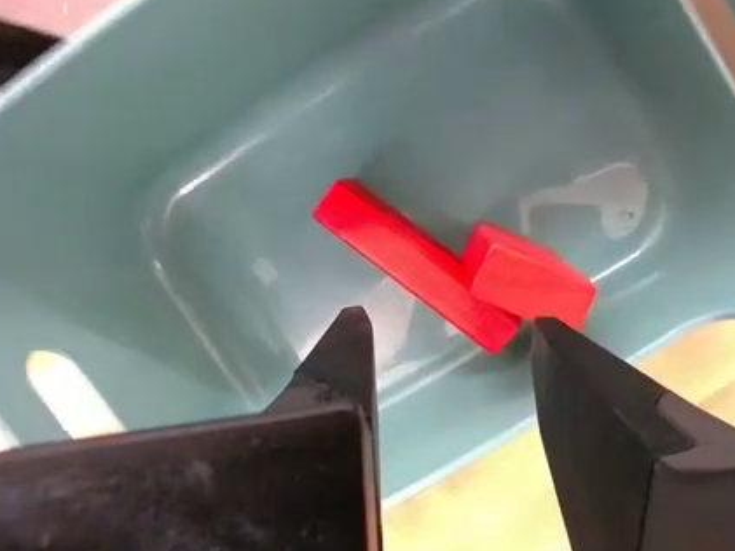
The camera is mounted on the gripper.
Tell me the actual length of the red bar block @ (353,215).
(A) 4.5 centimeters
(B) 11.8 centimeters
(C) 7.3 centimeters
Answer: (C)
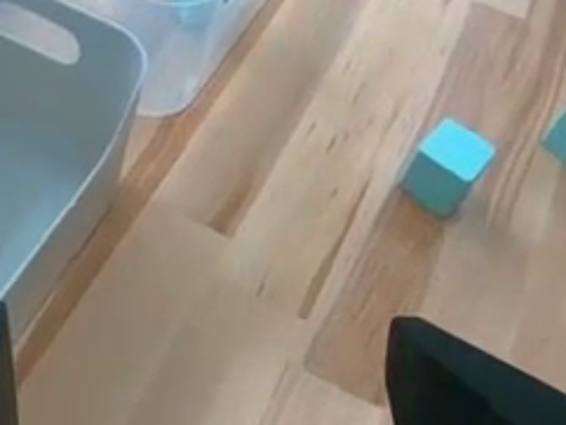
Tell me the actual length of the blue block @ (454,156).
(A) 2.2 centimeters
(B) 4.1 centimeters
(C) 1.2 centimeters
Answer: (B)
